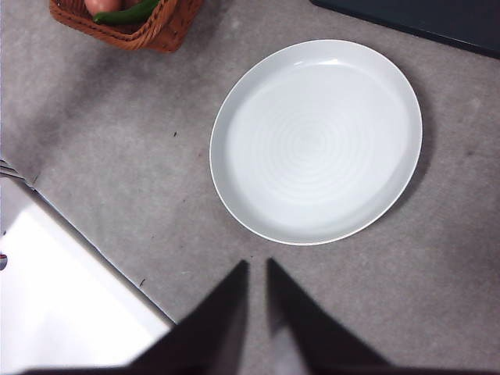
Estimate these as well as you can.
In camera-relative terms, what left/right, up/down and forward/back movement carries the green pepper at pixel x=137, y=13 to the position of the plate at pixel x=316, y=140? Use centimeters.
18.7 centimetres right / 15.2 centimetres down / 8.1 centimetres back
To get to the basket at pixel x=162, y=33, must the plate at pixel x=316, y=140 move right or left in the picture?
left
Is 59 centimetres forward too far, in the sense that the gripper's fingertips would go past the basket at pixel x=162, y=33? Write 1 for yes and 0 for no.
1
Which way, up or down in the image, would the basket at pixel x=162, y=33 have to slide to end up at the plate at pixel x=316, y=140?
down
